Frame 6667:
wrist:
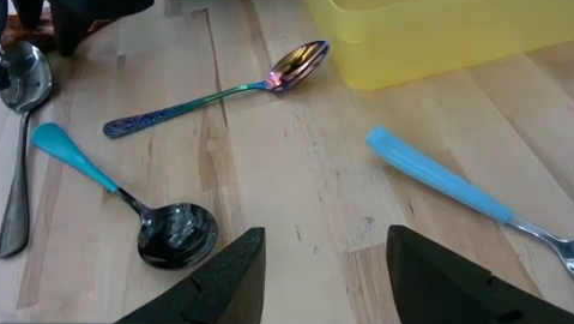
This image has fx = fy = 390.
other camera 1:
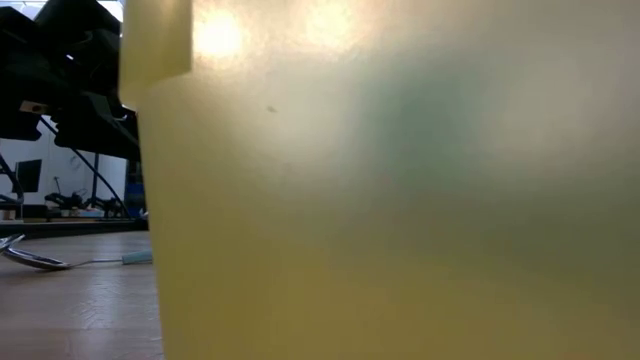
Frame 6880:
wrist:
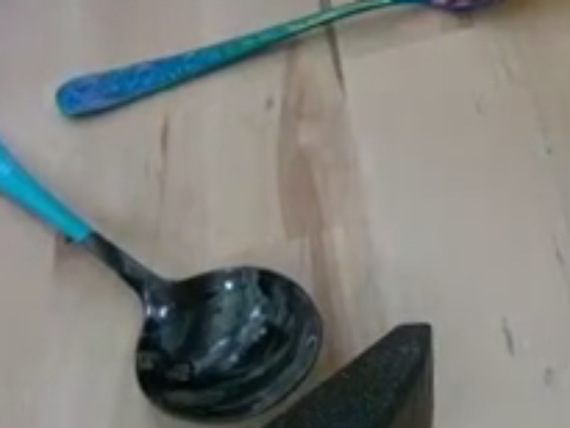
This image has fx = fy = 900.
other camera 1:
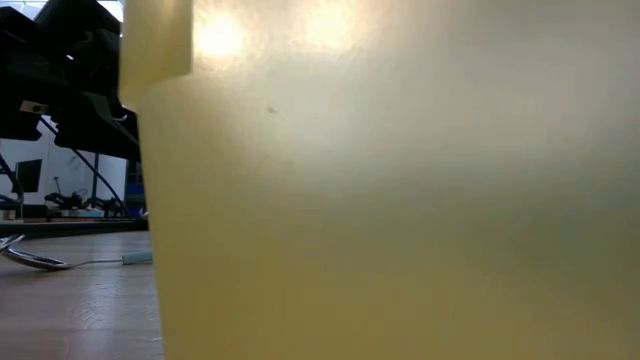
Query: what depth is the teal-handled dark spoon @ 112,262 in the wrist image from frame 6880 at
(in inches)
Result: Somewhere near 10.1 in.
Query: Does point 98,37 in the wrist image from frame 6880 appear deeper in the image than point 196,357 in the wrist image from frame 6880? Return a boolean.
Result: true
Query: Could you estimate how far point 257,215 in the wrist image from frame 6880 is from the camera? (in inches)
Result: It's 10.1 in away.
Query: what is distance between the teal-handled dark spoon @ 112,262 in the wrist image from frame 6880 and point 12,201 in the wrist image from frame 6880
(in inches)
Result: My estimate is 1.9 in.
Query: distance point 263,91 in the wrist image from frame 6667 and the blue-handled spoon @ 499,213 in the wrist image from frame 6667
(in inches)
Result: Straight line: 7.0 in.
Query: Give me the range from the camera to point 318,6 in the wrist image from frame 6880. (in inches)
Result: 12.0 in.
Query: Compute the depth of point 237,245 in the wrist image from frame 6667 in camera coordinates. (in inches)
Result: Somewhere near 3.6 in.
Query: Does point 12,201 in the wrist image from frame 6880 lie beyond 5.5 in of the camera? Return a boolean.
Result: true
